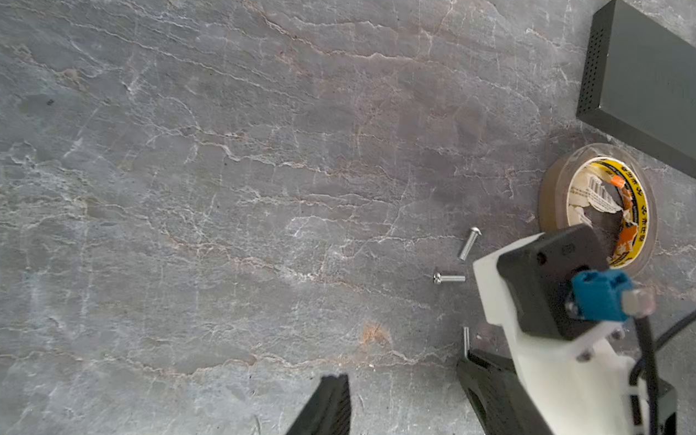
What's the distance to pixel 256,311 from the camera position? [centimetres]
Somewhere near 22.7 centimetres.
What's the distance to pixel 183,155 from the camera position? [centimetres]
Somewhere near 22.9 centimetres.
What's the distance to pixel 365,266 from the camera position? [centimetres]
Somewhere near 23.8 centimetres.
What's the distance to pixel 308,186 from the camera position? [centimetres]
Somewhere near 23.7 centimetres.
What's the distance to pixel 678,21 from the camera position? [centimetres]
Somewhere near 30.4 centimetres.
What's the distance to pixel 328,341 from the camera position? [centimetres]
Somewhere near 23.2 centimetres.
